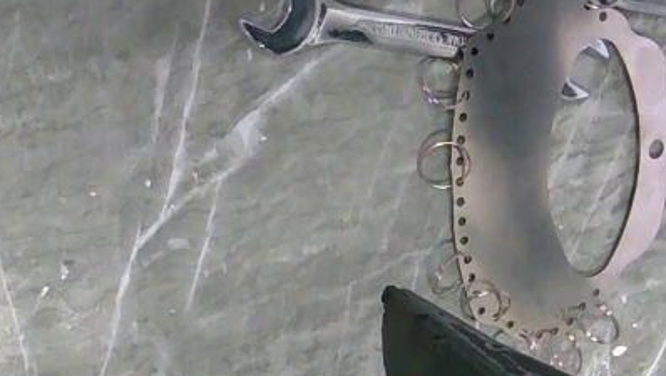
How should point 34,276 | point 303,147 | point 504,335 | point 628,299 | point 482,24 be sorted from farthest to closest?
point 628,299 → point 504,335 → point 482,24 → point 303,147 → point 34,276

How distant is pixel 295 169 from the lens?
1.035 feet

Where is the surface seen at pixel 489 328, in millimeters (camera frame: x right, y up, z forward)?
(74, -69, 370)

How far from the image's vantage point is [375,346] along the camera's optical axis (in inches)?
13.72

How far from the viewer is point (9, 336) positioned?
281 millimetres

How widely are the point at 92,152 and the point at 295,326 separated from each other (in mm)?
121

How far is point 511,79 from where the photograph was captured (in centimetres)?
34.5

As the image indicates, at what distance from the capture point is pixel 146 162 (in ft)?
0.950

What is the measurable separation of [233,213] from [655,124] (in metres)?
0.211

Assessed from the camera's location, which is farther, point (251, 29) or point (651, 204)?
point (651, 204)

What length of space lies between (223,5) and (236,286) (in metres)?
0.120

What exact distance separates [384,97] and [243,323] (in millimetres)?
117

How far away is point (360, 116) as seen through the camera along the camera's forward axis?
322 mm

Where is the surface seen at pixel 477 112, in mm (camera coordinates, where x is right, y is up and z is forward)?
(63, 34, 343)

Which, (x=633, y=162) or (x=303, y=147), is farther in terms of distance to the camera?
(x=633, y=162)

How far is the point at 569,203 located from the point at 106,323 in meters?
0.227

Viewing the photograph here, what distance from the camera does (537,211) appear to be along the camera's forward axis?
0.366 meters

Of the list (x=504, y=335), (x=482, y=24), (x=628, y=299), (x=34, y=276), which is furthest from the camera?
(x=628, y=299)

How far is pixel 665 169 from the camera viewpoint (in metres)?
0.388

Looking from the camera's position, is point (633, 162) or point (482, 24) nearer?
point (482, 24)

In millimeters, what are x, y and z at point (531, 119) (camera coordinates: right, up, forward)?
(89, 31, 354)

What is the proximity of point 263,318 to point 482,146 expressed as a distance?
0.417 ft

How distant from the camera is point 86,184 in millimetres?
282
